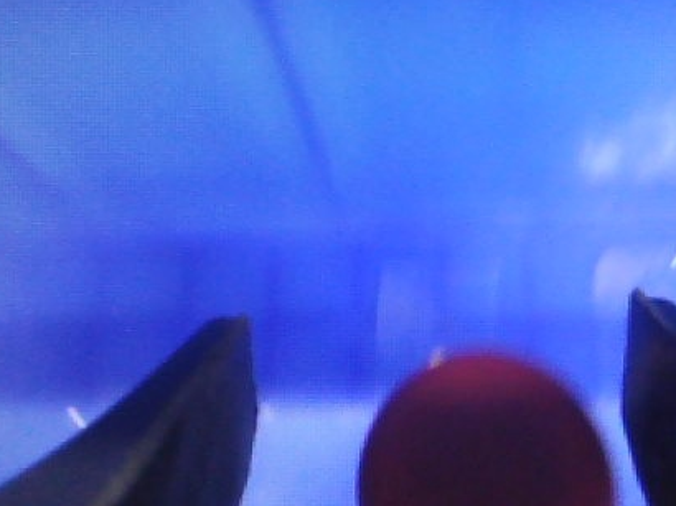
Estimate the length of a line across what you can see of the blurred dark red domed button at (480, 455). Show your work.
Real span ~ 3.8 cm
Edge pixels: (360, 455), (607, 455)
Apparent span = 607 - 360 = 247 px
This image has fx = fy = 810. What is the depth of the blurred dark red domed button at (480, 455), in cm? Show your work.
Distance = focal length * real span / apparent span = 810 * 3.8 / 247 = 12.5 cm
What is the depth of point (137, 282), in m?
0.215
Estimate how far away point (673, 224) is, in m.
0.215
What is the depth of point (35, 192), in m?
0.191
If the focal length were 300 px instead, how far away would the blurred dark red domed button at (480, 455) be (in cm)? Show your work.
Distance = focal length * real span / apparent span = 300 * 3.8 / 247 = 4.6 cm
